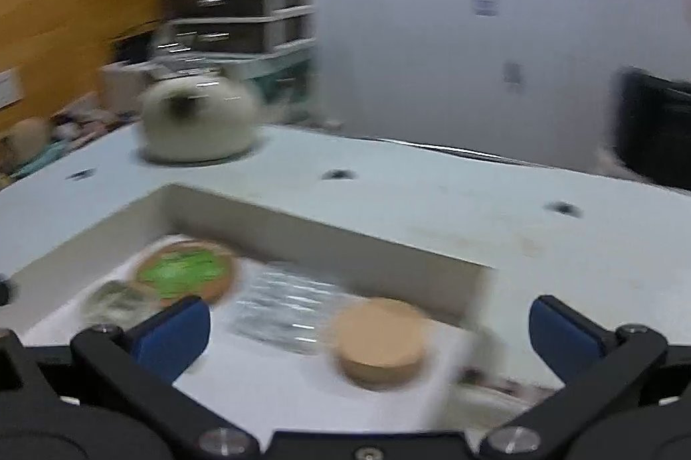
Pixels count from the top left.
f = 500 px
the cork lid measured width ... 7 cm.
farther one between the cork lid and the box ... The box.
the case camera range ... 35 cm.
